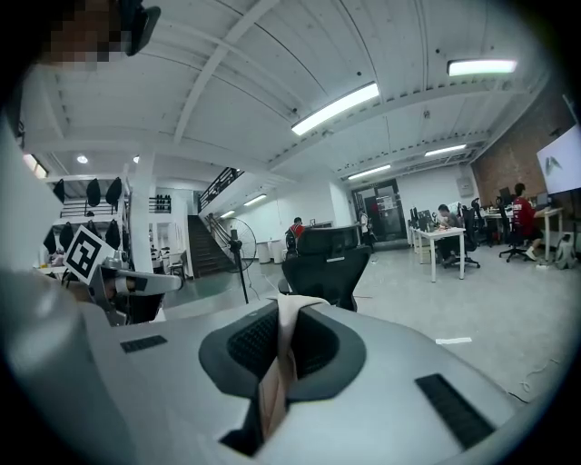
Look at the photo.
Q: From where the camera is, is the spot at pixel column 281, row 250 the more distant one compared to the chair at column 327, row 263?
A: yes
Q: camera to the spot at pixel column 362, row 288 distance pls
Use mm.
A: 2107 mm
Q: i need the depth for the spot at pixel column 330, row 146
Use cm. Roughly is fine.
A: 276 cm
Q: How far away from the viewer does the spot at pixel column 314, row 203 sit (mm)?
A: 3839 mm
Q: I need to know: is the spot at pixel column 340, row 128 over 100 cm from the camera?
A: yes
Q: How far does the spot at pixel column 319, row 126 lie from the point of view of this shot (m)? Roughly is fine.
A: 2.09 m
